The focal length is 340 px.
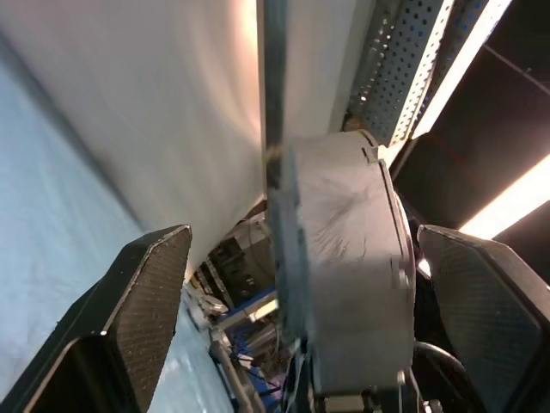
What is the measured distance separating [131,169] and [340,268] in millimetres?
847

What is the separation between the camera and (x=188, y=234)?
104 millimetres

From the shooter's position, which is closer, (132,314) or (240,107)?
(132,314)

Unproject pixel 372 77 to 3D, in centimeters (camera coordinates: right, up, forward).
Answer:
(24.2, 32.4, 81.6)

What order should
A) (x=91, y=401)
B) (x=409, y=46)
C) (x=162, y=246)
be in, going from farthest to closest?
(x=409, y=46)
(x=162, y=246)
(x=91, y=401)

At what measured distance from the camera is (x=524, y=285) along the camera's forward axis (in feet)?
0.213

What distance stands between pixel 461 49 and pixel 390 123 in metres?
0.216

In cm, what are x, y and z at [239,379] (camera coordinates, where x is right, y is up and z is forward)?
(-9.1, -45.5, 90.2)

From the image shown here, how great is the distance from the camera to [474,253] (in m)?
0.077

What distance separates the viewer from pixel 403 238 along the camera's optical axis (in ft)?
0.310

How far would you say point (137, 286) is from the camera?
6.8 cm

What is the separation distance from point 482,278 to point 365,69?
84.8 centimetres

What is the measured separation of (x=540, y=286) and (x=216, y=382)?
87.6cm

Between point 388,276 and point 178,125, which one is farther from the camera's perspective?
point 178,125

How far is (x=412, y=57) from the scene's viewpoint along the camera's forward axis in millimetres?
708

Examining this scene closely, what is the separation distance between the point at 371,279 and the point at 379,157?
4.1 cm

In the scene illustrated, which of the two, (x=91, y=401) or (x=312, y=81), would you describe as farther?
(x=312, y=81)

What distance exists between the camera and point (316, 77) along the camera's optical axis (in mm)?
833

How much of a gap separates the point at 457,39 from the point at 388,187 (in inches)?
27.85

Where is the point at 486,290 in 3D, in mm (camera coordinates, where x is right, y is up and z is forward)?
(46, -17, 72)

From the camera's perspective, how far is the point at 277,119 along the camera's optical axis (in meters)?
0.844

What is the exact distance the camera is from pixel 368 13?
755 mm

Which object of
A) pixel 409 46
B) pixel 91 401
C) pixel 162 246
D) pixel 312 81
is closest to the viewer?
pixel 91 401
